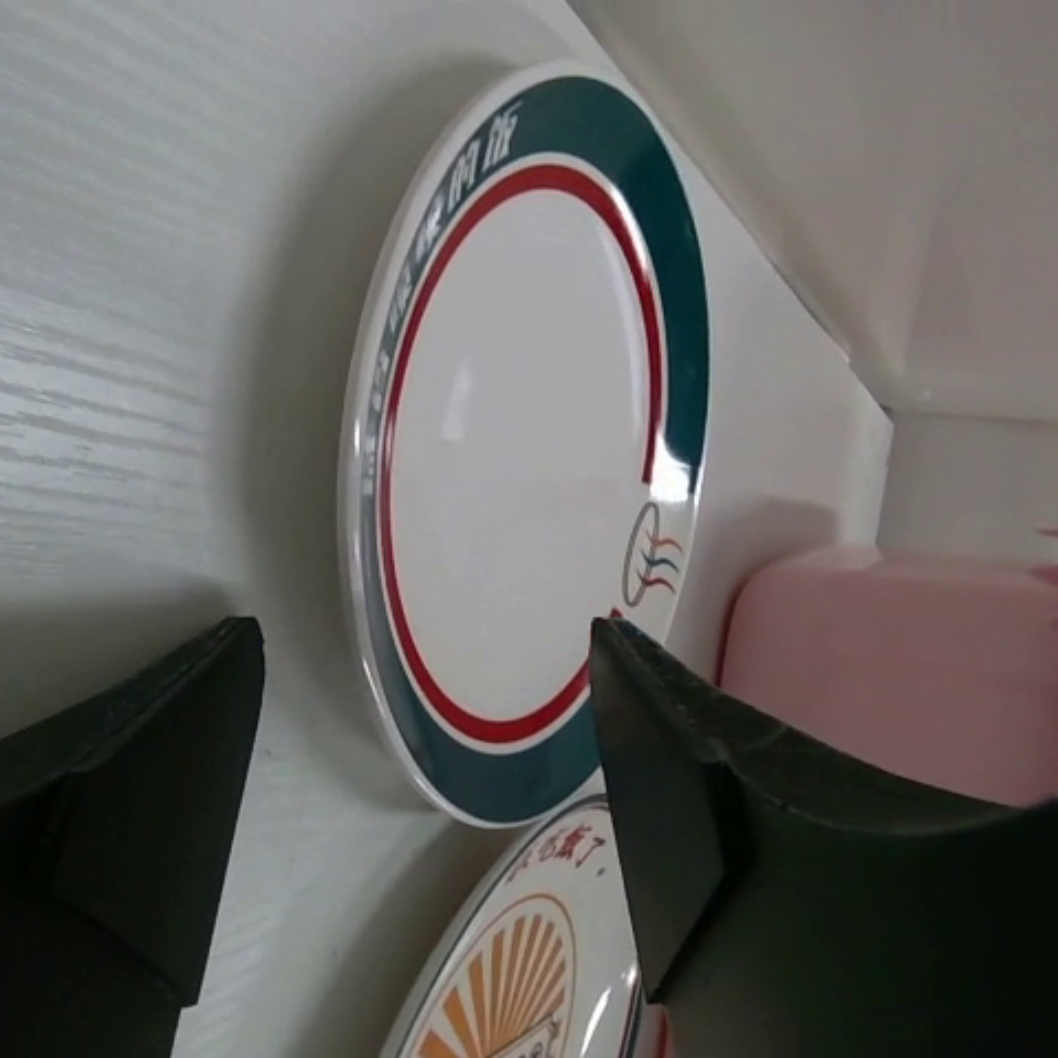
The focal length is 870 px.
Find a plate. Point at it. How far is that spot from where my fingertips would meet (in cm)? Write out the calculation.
Where the fingertips would meet: at (419, 635), depth ≈ 14.9 cm
Plate: at (527, 395), depth ≈ 20.9 cm
Forward = object depth - fingertip depth = 20.9 - 14.9 = 6.0 cm
Right of the fingertips ≈ 2.4 cm
Down from the fingertips ≈ -5.1 cm
Straight-line distance = √(forward² + right² + down²) = √(6.0² + 2.4² + (-5.1)²) = 8.2 cm
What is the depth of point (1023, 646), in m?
0.31
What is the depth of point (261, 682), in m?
0.15
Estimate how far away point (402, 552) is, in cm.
17.6
